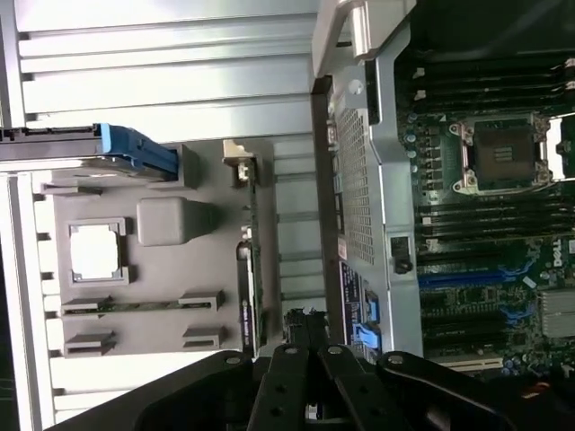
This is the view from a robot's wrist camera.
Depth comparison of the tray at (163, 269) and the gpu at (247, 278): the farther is the tray.
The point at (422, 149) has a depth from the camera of 13.2 inches.
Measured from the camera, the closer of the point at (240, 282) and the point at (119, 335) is the point at (240, 282).
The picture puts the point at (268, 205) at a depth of 13.8 inches.
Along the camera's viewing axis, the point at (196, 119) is 13.8 inches out.
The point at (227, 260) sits 13.8 inches from the camera.
